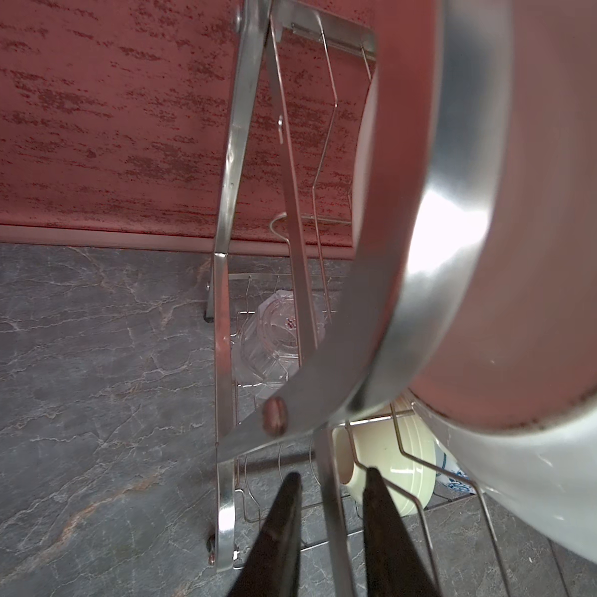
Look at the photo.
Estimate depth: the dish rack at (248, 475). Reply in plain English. Measured from the camera, the dish rack at (248, 475) is 37.1 cm away.
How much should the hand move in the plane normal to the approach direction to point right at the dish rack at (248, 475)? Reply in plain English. The in-plane displacement from the gripper axis to the dish rack at (248, 475) amounts to 8.9 cm to the left and 24.4 cm down.
